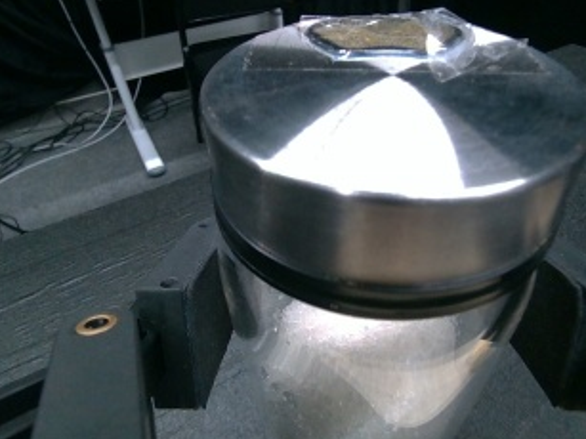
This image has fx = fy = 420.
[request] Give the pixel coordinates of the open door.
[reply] not in view
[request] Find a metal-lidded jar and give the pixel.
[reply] (382, 270)
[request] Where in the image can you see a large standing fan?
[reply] no large standing fan visible
